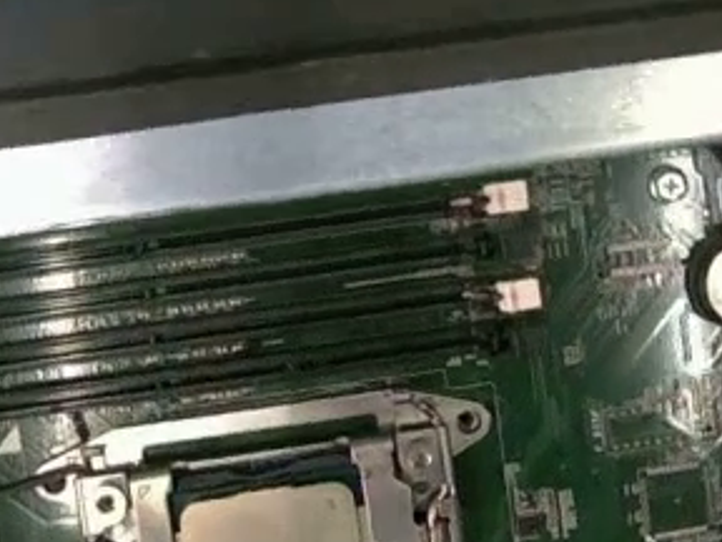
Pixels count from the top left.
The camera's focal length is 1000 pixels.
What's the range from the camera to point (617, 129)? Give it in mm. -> 76 mm
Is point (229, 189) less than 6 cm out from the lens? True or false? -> False
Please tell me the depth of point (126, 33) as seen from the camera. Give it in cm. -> 7.2 cm
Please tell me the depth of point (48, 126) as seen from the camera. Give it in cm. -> 7.4 cm
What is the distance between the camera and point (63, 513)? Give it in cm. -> 22.9 cm
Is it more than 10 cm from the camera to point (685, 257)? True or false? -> True
